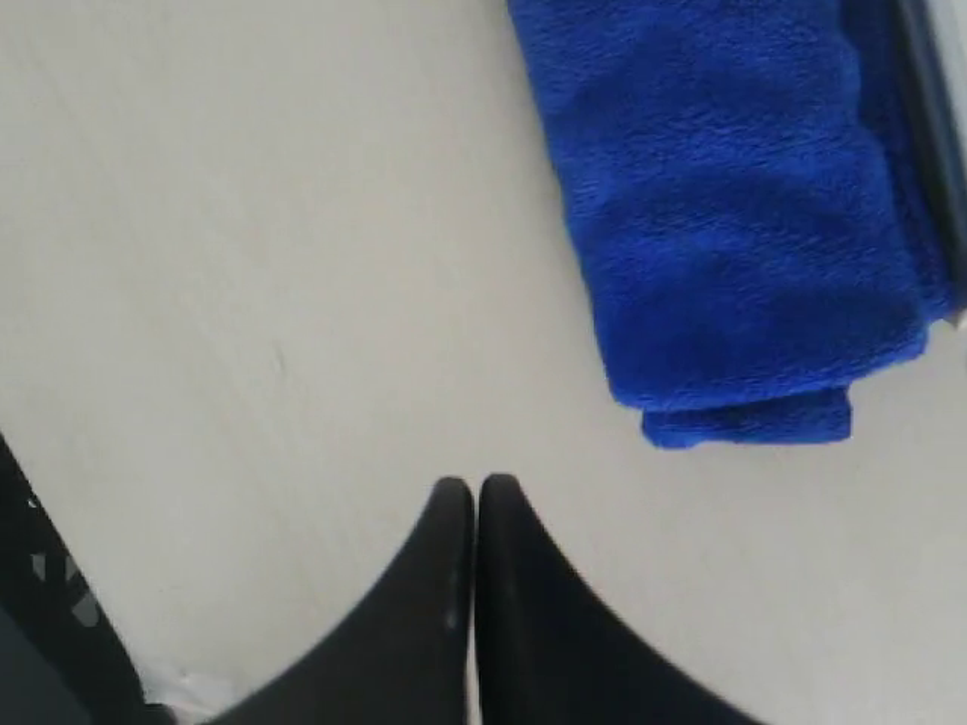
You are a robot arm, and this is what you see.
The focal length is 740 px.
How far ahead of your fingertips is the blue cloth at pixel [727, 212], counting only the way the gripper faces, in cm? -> 5.9 cm
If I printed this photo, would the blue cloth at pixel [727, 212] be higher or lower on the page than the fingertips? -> higher
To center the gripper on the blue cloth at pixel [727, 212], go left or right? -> right
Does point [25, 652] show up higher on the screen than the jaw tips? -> no
